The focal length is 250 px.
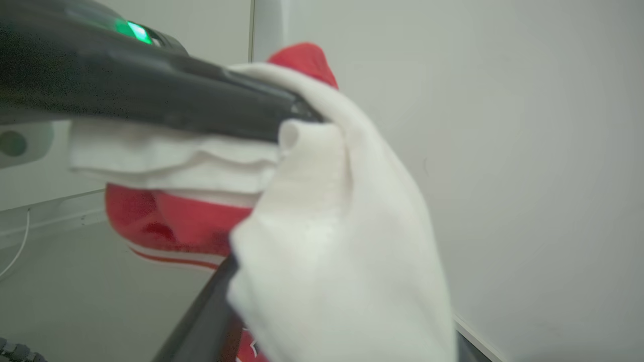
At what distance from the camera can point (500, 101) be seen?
0.365 metres

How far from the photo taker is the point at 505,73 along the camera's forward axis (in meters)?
0.351

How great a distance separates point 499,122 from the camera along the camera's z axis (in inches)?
14.72
